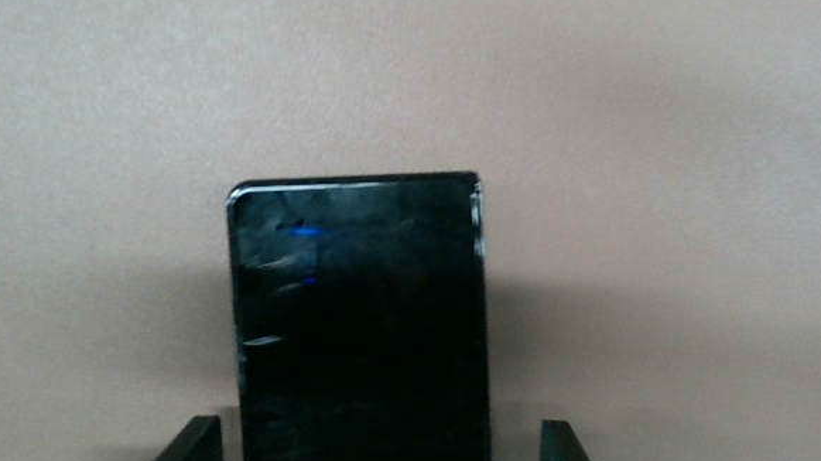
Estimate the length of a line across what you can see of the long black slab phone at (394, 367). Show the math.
Actual span ≈ 6.8 cm
Endpoints: (239, 374), (487, 364)
Span in pixels = sqrt((487 - 239)^2 + (374 - 364)^2) = 248 px
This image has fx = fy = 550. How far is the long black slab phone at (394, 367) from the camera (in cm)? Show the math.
Depth = focal length * actual span / span in pixels = 550 * 6.8 / 248 = 15.1 cm
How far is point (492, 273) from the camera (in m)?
0.167
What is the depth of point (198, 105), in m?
0.150
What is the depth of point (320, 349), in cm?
14.9
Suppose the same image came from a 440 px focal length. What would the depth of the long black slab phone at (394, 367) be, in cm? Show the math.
Depth = focal length * actual span / span in pixels = 440 * 6.8 / 248 = 12.1 cm
